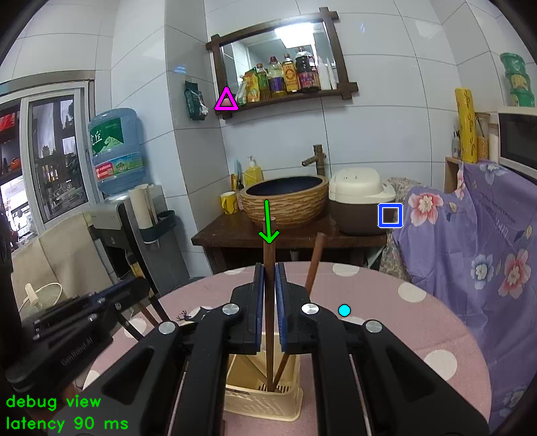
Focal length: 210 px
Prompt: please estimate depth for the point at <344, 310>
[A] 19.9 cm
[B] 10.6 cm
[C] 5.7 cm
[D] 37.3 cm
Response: [D] 37.3 cm

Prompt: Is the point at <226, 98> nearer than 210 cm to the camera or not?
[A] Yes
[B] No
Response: [A] Yes

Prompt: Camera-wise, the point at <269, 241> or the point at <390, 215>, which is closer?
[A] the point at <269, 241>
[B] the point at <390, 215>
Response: [A] the point at <269, 241>

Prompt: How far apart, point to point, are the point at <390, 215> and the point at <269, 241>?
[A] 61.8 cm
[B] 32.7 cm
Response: [A] 61.8 cm

